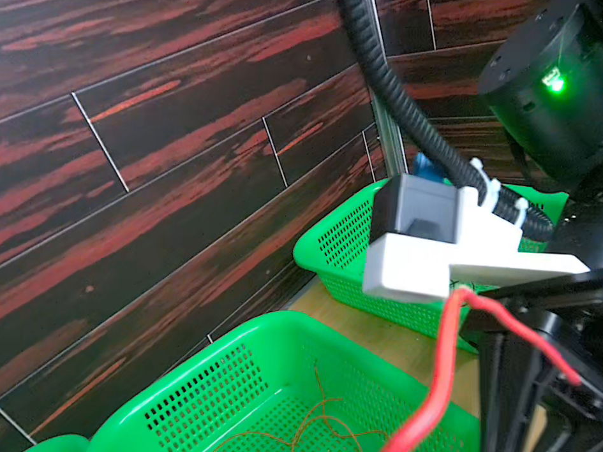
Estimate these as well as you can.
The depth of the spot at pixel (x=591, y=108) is 17.5 centimeters.
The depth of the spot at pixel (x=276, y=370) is 52.7 centimeters.
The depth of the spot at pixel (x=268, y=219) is 71.2 centimeters.
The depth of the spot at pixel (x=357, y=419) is 44.6 centimeters.
